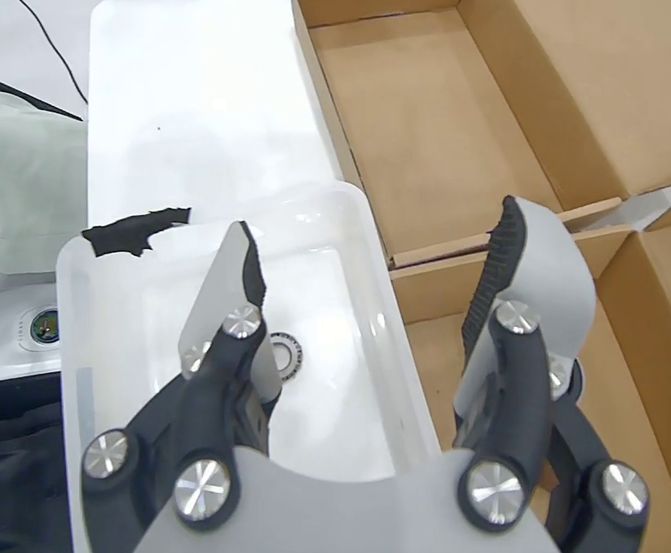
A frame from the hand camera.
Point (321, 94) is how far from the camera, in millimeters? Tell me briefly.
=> Relative to the camera, point (321, 94) sits at a depth of 349 mm.
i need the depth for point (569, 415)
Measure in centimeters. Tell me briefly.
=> The range from the camera to point (569, 415) is 8.0 cm.
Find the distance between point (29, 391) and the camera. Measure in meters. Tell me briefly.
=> From the viewpoint of this photo, point (29, 391) is 0.577 m away.
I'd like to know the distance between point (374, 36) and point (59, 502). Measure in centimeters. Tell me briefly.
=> Going straight from point (374, 36) to point (59, 502) covers 74.9 cm.
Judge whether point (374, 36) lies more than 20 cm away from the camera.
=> yes
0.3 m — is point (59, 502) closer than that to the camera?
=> no
